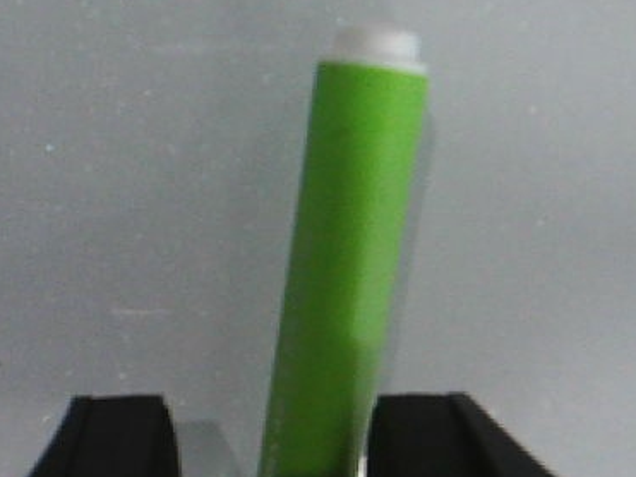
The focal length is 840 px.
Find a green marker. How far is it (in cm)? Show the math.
Position in the image: (369, 83)
Endpoints: (279, 341), (380, 355)
Span in the image = √((380 - 279)² + (355 - 341)²) = 102 px
Actual span ≈ 1.4 cm
Depth = focal length · actual span / span in the image = 840 · 1.4 / 102 = 11.5 cm
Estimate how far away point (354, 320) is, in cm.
11.3
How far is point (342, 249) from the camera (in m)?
0.11
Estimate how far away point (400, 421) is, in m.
0.10
